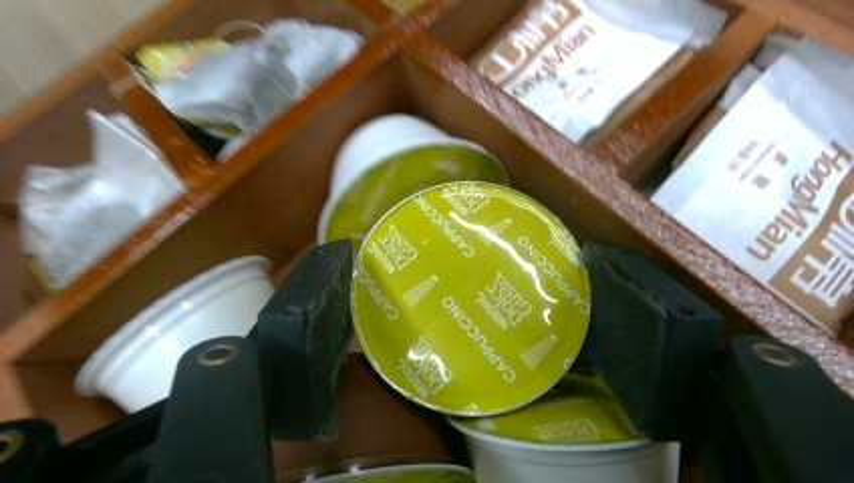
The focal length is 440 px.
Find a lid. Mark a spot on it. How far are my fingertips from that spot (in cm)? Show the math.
Where the fingertips would meet: at (460, 266), depth: about 11.2 cm
Lid: at (470, 300), depth: about 9.1 cm
Ahead = object depth - fingertip depth = 9.1 - 11.2 = -2.1 cm
Right of the fingertips: about 0.0 cm
Down from the fingertips: about 0.6 cm
Distance = sqrt(ahead^2 + right^2 + down^2) = sqrt((-2.1)^2 + 0.0^2 + 0.6^2) = 2.2 cm
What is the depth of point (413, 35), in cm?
11.4
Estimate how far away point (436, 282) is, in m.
0.09
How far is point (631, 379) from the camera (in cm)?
7.1
